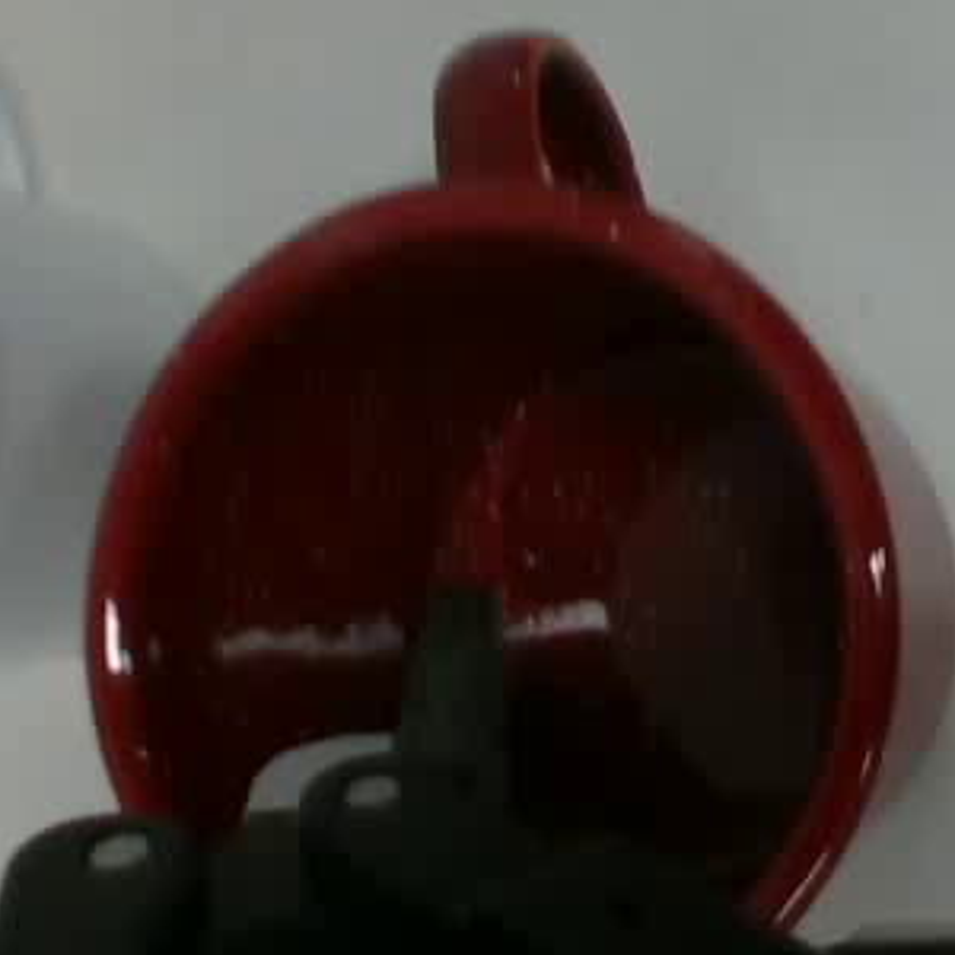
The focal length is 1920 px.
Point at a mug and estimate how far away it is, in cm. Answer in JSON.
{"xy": [495, 377], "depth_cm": 28.4}
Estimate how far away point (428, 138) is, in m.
0.314
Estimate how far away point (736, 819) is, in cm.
28.8
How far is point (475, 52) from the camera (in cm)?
25.1
